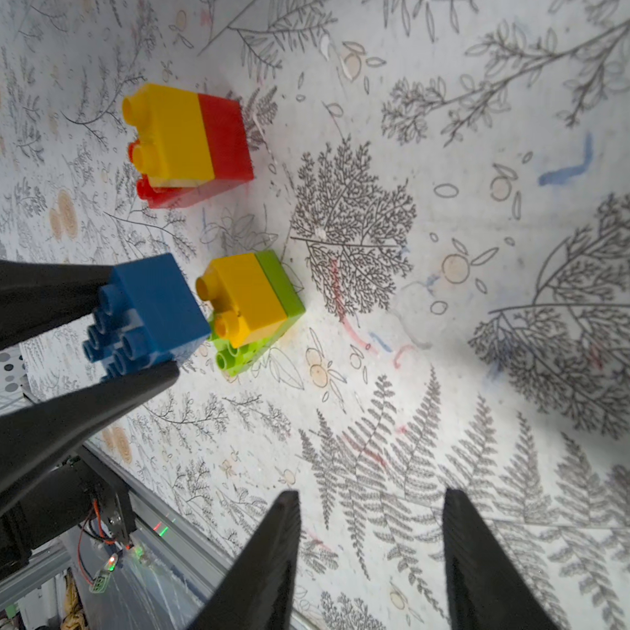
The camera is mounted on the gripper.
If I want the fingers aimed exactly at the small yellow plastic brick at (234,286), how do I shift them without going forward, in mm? Left by 55 millimetres, up by 26 millimetres
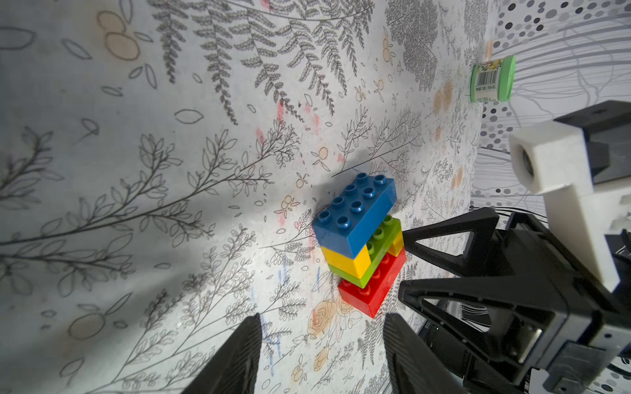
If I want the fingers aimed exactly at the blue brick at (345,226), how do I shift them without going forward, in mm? Right by 16 millimetres, up by 9 millimetres
